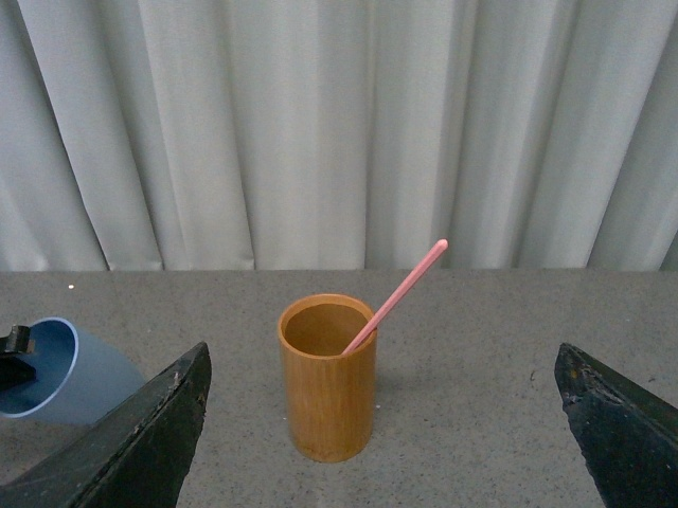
<question>How far is the spot at [443, 93] from me, looking through this camera? Use a full sentence.</question>
<answer>The spot at [443, 93] has a depth from the camera of 528 mm.</answer>
<question>How far is the spot at [24, 266] from me, looking through this camera? Use a full sentence.</question>
<answer>The spot at [24, 266] has a depth from the camera of 661 mm.</answer>
<question>How far is the chopstick located at [400, 292] from me, looking through this camera? Use a full sentence.</question>
<answer>The chopstick located at [400, 292] has a depth from the camera of 308 mm.</answer>
<question>How far is the holder located at [327, 392] from me, looking through this camera? Use a full sentence.</question>
<answer>The holder located at [327, 392] has a depth from the camera of 327 mm.</answer>
<question>How far is the spot at [661, 455] from me, looking through this camera? Use a full sentence.</question>
<answer>The spot at [661, 455] has a depth from the camera of 71 mm.</answer>
<question>How far is the grey table located at [466, 423] from me, looking through this camera? Use a full sentence.</question>
<answer>The grey table located at [466, 423] has a depth from the camera of 414 mm.</answer>
